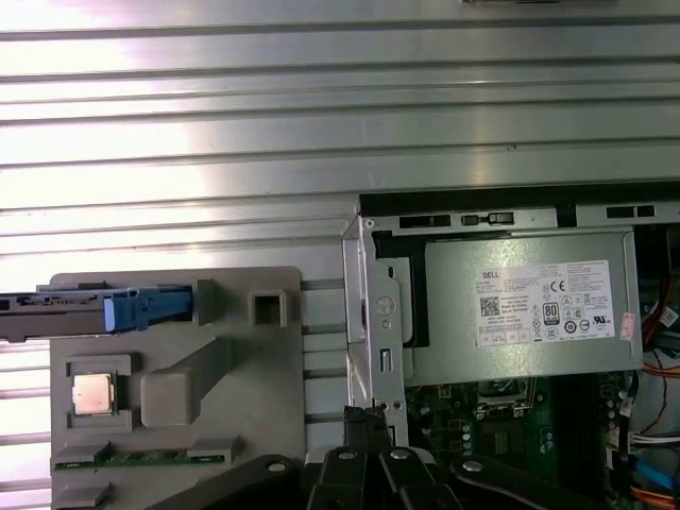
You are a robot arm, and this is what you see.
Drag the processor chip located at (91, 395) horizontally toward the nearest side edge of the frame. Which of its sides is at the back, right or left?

right

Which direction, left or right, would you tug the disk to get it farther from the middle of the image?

left

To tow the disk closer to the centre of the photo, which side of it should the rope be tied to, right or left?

right

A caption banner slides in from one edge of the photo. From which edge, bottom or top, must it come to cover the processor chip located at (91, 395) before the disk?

bottom

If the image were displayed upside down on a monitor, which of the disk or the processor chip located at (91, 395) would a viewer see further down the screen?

the disk

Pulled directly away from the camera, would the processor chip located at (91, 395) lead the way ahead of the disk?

yes

